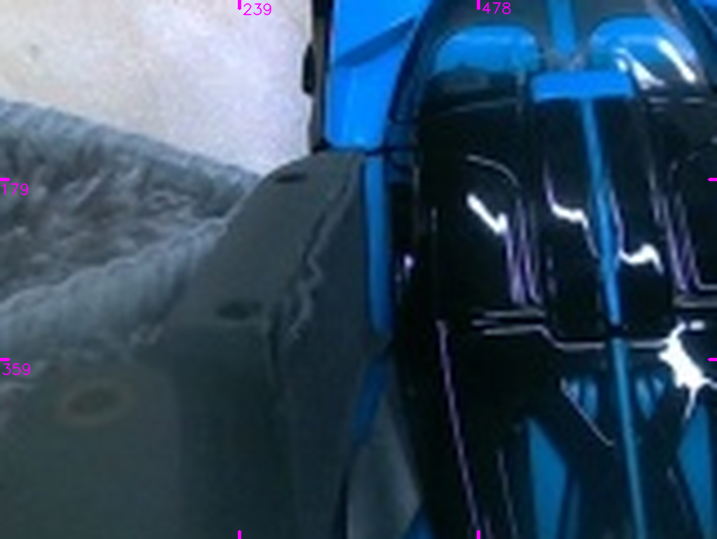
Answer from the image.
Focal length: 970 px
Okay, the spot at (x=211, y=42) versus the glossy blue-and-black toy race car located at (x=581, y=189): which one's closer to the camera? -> Between the spot at (x=211, y=42) and the glossy blue-and-black toy race car located at (x=581, y=189), the lens is nearest to the glossy blue-and-black toy race car located at (x=581, y=189).
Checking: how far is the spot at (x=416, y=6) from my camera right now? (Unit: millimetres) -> The spot at (x=416, y=6) is at a depth of 111 mm.
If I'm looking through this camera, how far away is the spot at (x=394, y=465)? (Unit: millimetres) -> Judging by eye, the spot at (x=394, y=465) is 86 mm from the camera.
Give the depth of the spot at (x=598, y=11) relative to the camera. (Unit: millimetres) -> Relative to the camera, the spot at (x=598, y=11) sits at a depth of 103 mm.
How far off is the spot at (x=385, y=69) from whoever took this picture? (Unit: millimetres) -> Relative to the camera, the spot at (x=385, y=69) sits at a depth of 104 mm.
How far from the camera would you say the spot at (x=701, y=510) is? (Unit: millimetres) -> In this image, the depth of the spot at (x=701, y=510) is roughly 75 mm.
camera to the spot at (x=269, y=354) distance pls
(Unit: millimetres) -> In this image, the depth of the spot at (x=269, y=354) is roughly 69 mm.
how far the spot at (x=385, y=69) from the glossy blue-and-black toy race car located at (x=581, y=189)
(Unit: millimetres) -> Going straight from the spot at (x=385, y=69) to the glossy blue-and-black toy race car located at (x=581, y=189) covers 30 mm.
